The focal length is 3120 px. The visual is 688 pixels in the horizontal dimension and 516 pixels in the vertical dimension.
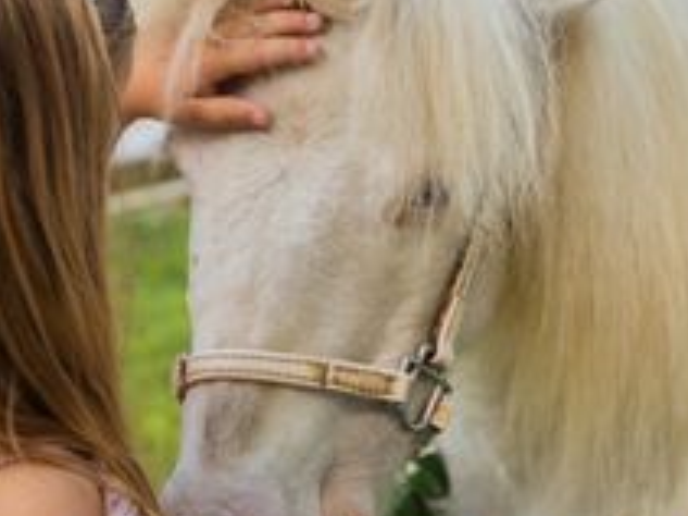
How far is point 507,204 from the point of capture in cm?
287

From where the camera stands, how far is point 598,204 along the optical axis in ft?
9.77

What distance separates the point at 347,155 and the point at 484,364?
44 centimetres

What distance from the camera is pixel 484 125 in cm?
280

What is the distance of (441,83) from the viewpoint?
9.14ft

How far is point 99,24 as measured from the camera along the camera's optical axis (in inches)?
97.7

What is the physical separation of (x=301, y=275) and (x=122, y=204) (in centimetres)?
303

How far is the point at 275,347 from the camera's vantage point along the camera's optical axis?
2.75 metres

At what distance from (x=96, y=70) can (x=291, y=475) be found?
0.50 meters

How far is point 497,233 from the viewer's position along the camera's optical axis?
9.43ft

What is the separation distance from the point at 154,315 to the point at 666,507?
4.68 meters

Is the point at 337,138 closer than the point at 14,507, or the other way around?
the point at 14,507

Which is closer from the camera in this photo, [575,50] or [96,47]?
[96,47]

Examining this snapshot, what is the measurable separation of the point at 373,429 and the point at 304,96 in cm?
31

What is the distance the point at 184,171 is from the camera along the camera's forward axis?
2.86 metres

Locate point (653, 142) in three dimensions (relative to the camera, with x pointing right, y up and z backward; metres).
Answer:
(0.30, 0.11, -2.97)

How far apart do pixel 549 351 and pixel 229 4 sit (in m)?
0.49

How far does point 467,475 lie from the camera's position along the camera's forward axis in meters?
3.29

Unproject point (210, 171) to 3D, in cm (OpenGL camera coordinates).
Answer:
(-12, 8, -281)

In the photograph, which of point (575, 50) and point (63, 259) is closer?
point (63, 259)

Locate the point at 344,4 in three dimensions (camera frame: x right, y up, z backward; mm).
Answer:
(0, 229, -2820)
